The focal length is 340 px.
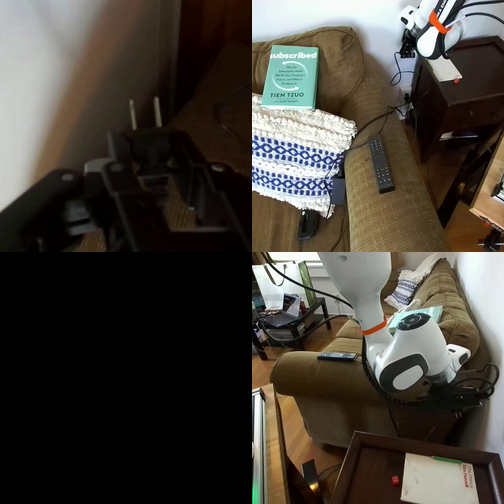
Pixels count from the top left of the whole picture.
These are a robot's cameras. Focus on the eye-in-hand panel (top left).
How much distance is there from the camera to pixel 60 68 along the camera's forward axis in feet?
1.162

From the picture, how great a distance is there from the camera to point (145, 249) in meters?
0.079

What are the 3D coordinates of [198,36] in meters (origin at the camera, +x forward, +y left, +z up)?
(0.842, -0.175, 0.218)

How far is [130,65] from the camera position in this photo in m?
0.563

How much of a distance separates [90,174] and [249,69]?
0.613 m

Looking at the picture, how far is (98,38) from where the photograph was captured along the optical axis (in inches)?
16.87

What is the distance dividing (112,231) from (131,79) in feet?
1.567

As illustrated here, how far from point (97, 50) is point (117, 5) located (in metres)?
0.082

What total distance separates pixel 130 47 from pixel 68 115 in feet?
0.688

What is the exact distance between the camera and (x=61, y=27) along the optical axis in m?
0.341

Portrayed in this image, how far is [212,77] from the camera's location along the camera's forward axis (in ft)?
2.163

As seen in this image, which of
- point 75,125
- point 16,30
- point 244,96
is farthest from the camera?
point 244,96

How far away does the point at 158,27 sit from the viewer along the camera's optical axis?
2.217ft

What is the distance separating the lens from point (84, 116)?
433mm

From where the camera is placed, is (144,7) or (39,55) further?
(144,7)

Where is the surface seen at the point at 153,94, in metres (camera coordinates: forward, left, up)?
(0.732, -0.058, 0.068)

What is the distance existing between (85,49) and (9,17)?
0.142 metres

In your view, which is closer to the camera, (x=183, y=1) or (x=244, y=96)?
(x=244, y=96)

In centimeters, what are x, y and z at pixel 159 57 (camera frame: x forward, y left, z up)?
(72.3, -6.8, 14.7)

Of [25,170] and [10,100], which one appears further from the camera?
[25,170]

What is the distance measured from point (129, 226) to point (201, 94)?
0.543 m

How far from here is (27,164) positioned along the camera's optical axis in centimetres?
32.9

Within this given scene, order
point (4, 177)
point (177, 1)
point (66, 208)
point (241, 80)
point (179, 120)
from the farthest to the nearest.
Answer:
point (177, 1), point (241, 80), point (179, 120), point (4, 177), point (66, 208)
